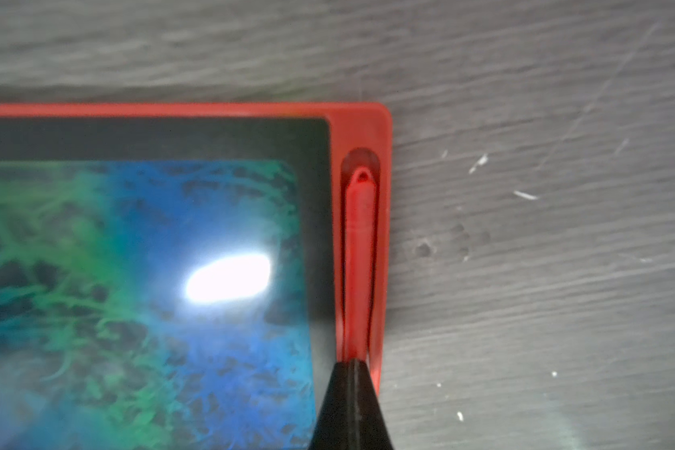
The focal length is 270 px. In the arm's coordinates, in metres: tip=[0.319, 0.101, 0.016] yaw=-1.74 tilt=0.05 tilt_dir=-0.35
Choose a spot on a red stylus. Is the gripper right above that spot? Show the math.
Red stylus: pixel (358, 248)
Spot straight below the gripper: (359, 361)
Gap right in the image ≈ 0.000 m
Gap up in the image ≈ 0.049 m
Image right, in the arm's axes = (cos(yaw), sin(yaw)) = (cos(-1.74), sin(-1.74)) = (-0.168, -0.986)
Image up, in the arm's axes = (-sin(yaw), cos(yaw)) = (0.986, -0.168)
Move = gap right × image right + gap up × image up = 0.000 × (-0.168, -0.986) + 0.049 × (0.986, -0.168) = (0.048, -0.008) m
Goal = tip + move = (0.319, 0.101) + (0.048, -0.008) = (0.367, 0.093) m
Length of the move = √(0.048² + (-0.008)²) = 0.049 m
Lined up (within 0.02 m)? 0.049 ≥ 0.02, so no
